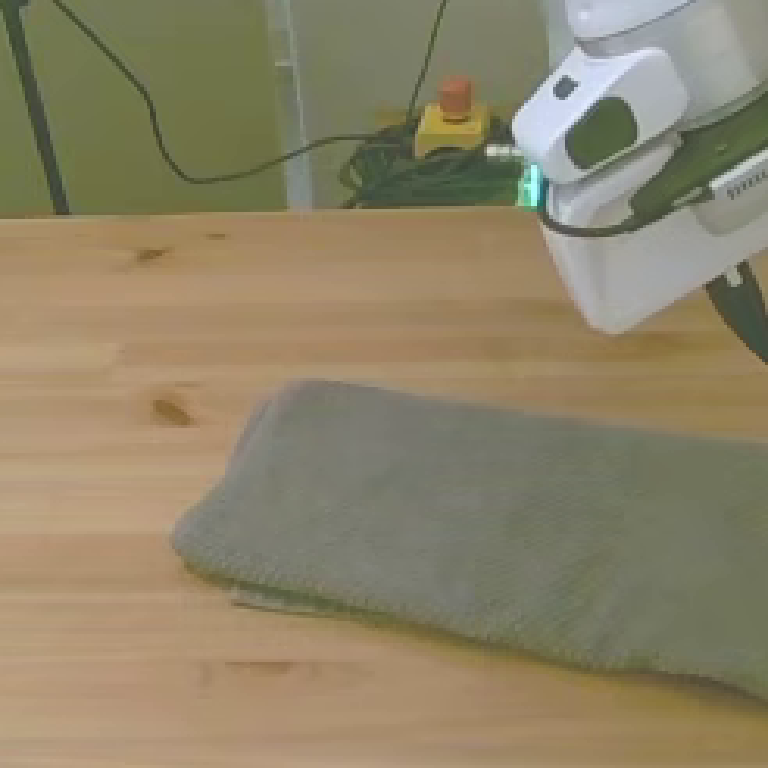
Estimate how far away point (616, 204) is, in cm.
54.1
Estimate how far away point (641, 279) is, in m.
0.552
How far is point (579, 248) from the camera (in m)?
0.537
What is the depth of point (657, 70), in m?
0.499
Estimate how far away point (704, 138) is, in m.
0.526
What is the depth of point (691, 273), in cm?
55.5
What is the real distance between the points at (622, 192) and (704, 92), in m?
0.057
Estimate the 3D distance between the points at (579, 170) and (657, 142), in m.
0.037
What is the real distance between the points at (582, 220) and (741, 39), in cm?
9.9
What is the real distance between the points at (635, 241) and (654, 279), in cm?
2.0
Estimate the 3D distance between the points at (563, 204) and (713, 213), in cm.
7.1
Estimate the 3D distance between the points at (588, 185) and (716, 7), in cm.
8.9
